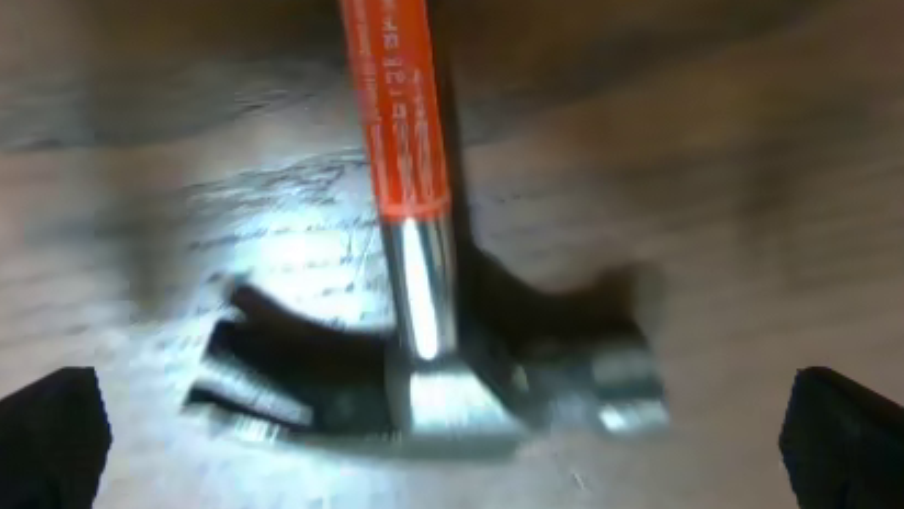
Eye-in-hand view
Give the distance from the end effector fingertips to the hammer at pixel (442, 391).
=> 0.7 cm
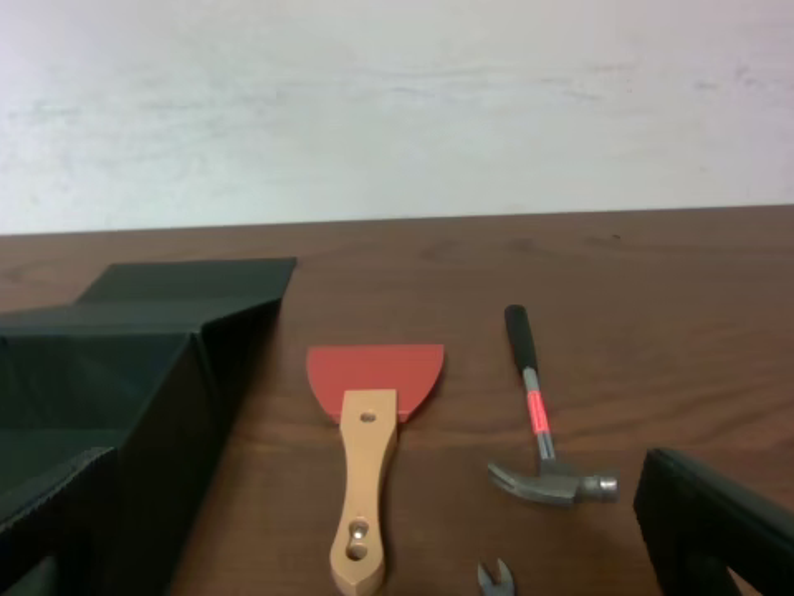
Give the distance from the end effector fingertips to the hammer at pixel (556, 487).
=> 22.3 cm
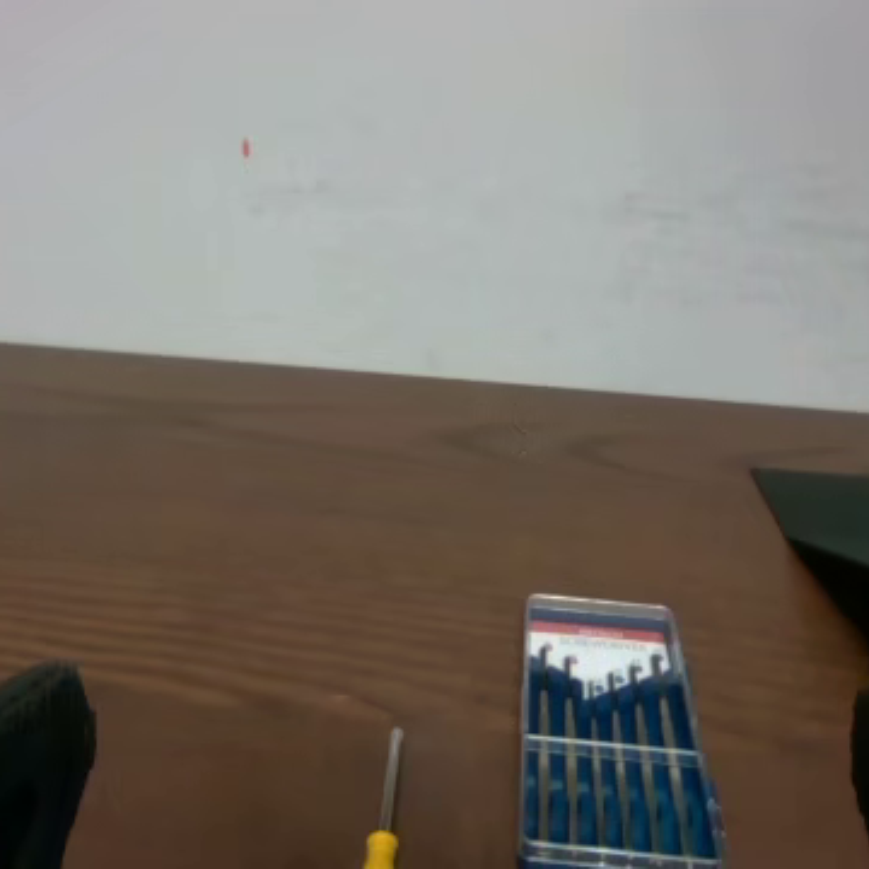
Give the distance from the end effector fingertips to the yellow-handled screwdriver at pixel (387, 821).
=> 21.6 cm
